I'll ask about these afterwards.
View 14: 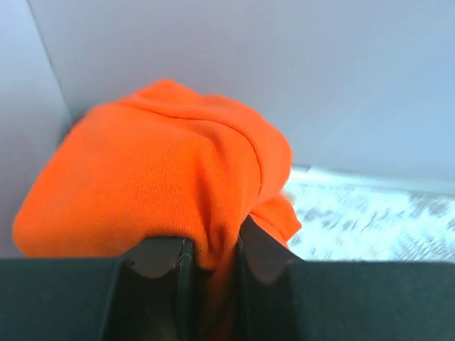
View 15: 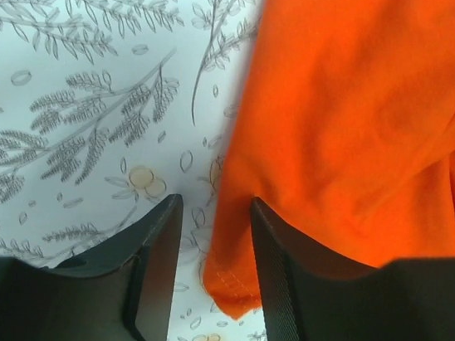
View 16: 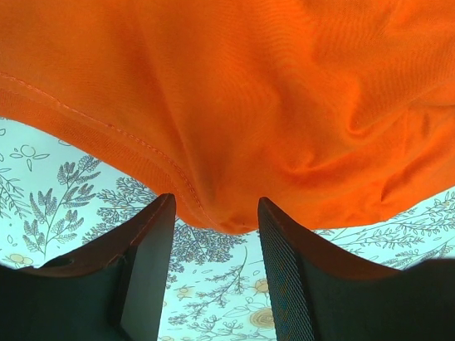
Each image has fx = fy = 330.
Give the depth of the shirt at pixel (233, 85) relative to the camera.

0.153 meters

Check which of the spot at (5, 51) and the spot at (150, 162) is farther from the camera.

The spot at (150, 162)

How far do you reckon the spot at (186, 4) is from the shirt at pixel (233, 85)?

0.041 meters

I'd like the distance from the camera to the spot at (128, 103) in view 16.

0.157 meters

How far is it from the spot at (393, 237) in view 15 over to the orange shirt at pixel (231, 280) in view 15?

0.087 meters

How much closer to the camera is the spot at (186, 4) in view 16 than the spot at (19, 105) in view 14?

0.158 meters

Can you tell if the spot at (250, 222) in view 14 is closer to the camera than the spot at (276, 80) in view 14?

Yes

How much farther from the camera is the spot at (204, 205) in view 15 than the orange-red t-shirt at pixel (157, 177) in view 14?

0.055 meters

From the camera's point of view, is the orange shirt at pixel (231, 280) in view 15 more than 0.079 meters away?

Yes

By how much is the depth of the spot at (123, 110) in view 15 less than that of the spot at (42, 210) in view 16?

0.076 meters

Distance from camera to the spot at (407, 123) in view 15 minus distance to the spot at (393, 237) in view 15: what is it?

-0.033 meters

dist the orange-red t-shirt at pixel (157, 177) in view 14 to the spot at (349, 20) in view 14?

0.279 meters

